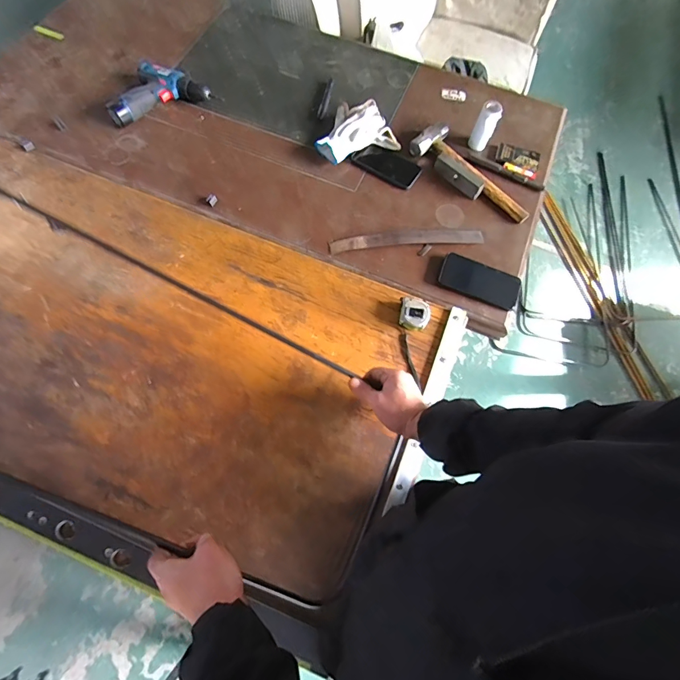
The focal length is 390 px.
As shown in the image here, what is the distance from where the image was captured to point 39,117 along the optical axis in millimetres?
911

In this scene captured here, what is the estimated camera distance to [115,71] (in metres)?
0.99

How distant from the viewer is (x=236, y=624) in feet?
1.24

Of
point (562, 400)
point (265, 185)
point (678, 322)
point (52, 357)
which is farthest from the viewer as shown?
point (678, 322)

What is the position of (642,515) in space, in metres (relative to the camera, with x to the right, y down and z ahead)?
(0.146, 0.085, 0.188)

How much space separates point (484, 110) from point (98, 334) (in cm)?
94.1

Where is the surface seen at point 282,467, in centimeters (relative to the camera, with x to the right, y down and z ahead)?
(-9.8, 21.7, 66.4)

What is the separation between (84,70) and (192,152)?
0.41 m

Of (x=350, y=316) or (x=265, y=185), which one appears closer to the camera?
(x=350, y=316)

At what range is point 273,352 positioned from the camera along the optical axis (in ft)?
2.44

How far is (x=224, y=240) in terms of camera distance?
0.82 metres

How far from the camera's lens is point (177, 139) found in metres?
0.89

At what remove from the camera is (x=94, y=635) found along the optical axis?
118.2cm

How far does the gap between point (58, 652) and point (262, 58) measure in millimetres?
1806

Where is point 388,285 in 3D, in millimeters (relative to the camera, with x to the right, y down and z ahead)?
(98, -111, 797)

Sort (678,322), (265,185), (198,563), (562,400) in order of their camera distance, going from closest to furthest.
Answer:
(198,563) → (265,185) → (562,400) → (678,322)

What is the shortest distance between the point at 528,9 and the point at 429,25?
41.6 cm

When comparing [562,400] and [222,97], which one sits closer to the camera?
[222,97]

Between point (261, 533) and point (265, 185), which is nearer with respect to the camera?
point (261, 533)

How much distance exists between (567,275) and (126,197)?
171.1cm

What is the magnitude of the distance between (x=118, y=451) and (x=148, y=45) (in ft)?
3.43

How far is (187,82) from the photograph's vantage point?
3.064 feet

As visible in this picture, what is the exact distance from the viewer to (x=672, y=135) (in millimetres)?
2086
